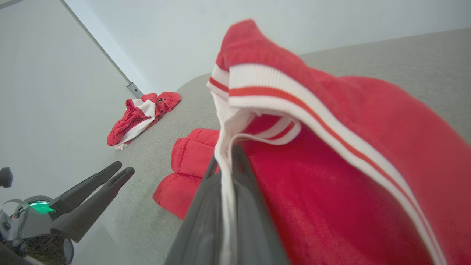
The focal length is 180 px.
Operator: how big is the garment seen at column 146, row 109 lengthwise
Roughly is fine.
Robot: 20 cm
